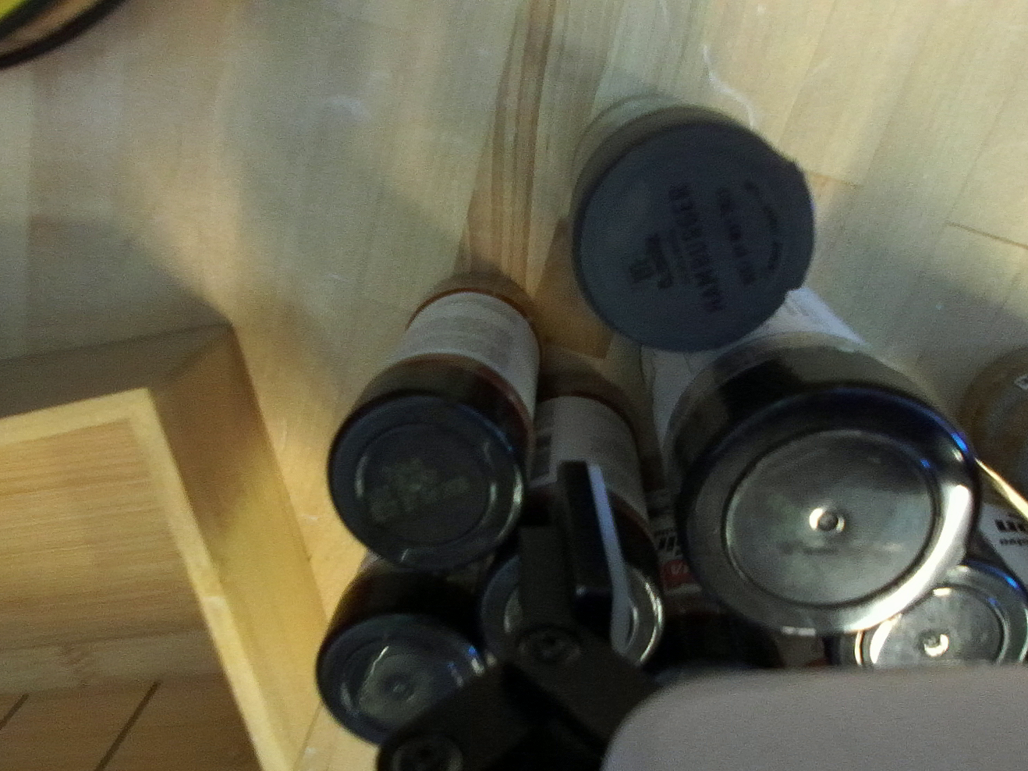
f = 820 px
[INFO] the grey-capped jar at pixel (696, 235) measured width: 4.1 centimeters.
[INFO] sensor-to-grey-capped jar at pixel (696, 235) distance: 14.6 centimeters.
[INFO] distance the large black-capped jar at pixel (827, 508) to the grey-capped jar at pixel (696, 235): 5.5 centimeters.
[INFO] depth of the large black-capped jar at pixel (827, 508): 14.8 centimeters.
